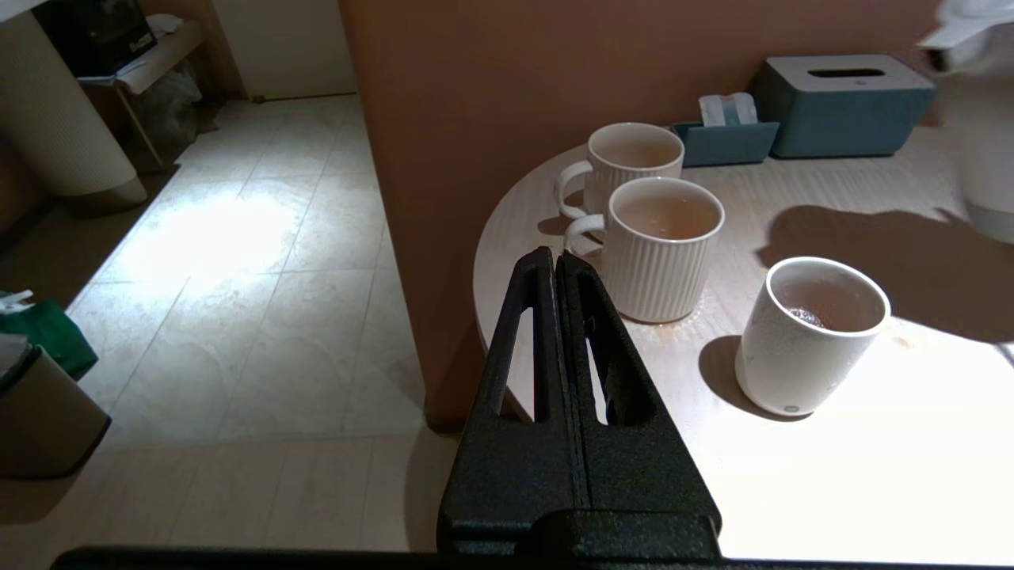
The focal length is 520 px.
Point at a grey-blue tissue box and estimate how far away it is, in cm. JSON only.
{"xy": [846, 101], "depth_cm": 60.9}
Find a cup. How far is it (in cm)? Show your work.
Pixel: (821, 307)
Edge pixels: (750, 398), (849, 268)
Apparent size = √((849 - 750)² + (398 - 268)²) = 163 px
Real size ≈ 11.6 cm
Distance from the camera = focal length × real size / apparent size = 520 × 11.6 / 163 = 37.0 cm
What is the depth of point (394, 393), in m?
1.291
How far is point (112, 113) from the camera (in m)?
1.913
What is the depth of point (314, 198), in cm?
191.9
